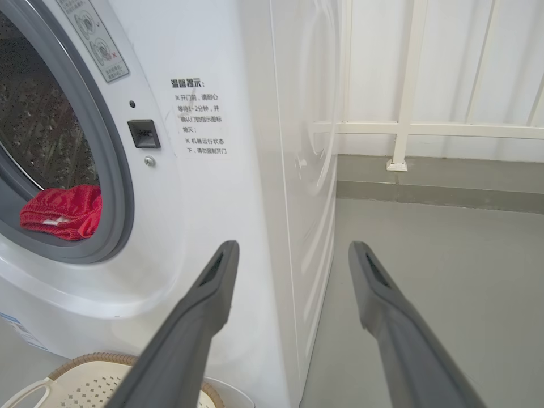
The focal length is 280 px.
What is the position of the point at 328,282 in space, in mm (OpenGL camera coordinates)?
(133, -185, -645)

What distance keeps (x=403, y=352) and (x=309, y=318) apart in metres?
0.379

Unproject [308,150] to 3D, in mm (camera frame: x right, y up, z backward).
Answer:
(40, 58, -296)

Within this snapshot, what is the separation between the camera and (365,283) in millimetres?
78

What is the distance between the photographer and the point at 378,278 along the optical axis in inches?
3.10

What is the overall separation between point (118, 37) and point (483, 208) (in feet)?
3.285

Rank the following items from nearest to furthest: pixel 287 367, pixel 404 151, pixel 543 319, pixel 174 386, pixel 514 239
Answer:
1. pixel 174 386
2. pixel 287 367
3. pixel 543 319
4. pixel 514 239
5. pixel 404 151

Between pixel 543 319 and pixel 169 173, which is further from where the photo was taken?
pixel 543 319

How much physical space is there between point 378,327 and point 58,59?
263 mm

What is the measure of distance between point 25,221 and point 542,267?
996 mm

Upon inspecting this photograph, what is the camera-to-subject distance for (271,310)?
25.0cm

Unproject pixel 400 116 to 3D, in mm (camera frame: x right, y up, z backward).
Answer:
(411, 280, -860)

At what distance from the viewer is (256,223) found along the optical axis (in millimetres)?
201

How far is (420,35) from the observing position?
0.725m

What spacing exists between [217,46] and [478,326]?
64.5cm

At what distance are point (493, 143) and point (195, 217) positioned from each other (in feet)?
3.576

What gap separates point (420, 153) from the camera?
992 millimetres

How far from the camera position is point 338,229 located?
0.812 meters

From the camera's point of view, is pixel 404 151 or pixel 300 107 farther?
pixel 404 151

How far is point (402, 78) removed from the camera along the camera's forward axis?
0.827 meters

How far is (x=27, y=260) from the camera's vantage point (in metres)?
0.391

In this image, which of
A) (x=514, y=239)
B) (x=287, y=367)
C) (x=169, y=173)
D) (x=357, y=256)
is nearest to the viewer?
(x=357, y=256)

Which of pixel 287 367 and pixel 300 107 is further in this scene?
pixel 287 367
